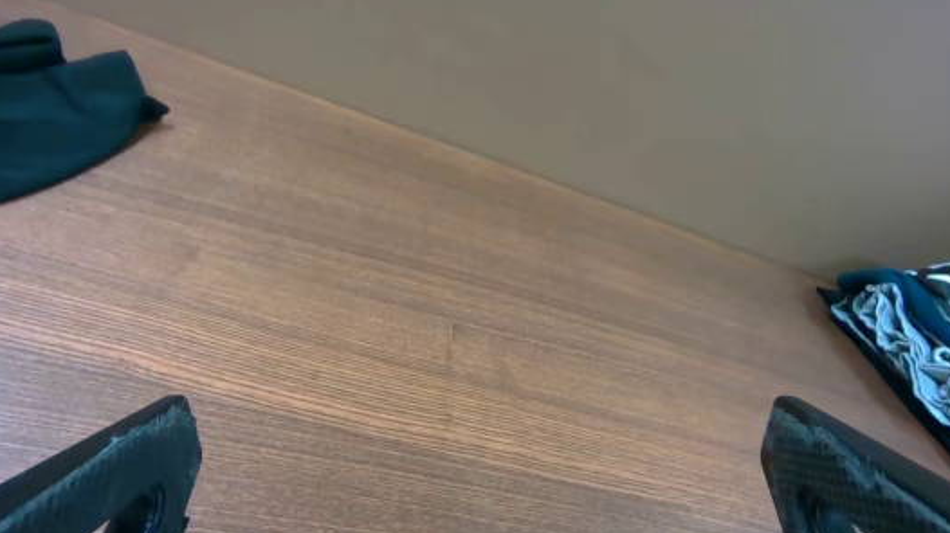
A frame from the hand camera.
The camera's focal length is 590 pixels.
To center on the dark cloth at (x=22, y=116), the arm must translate left.
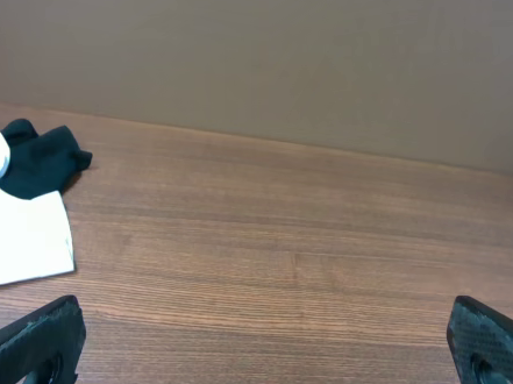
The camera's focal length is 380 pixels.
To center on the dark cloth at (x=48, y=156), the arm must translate left.
